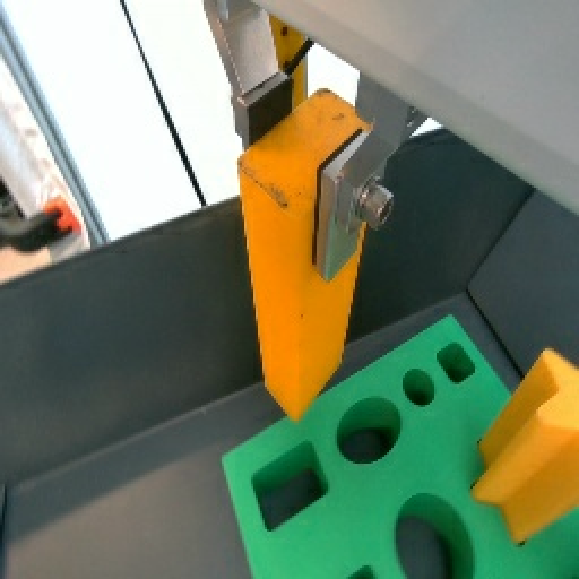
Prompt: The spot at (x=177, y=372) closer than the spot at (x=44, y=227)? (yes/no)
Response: no

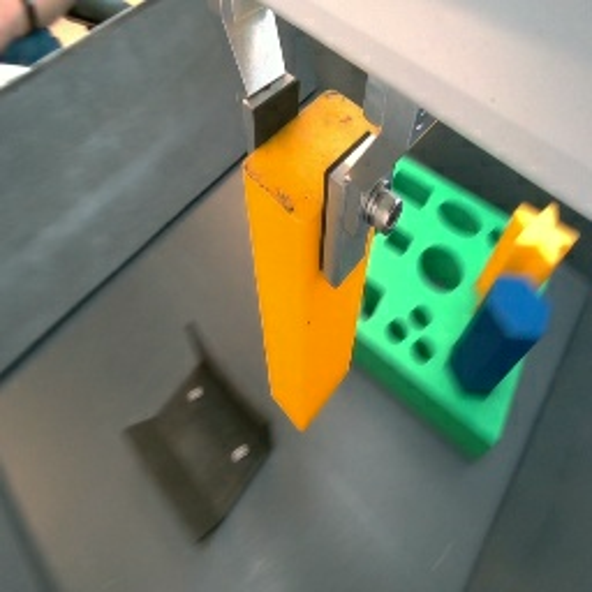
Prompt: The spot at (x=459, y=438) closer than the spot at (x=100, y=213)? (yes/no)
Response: yes

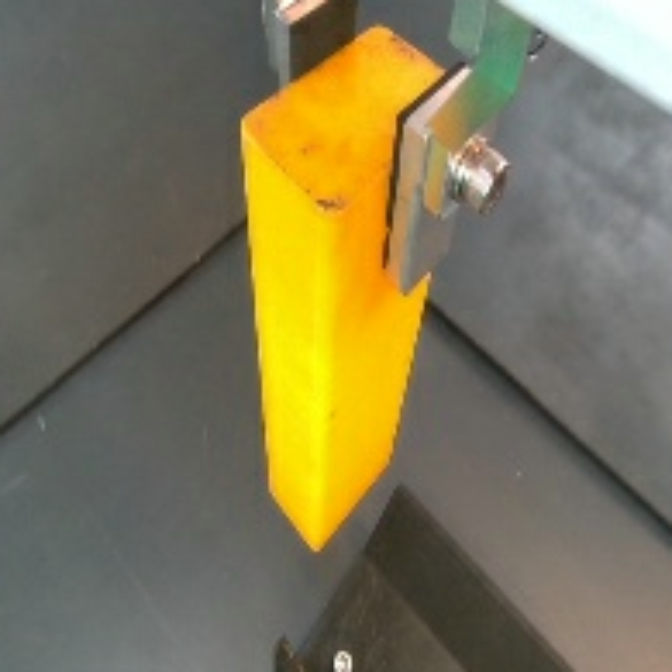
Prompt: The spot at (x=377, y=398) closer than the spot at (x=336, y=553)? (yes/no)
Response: yes

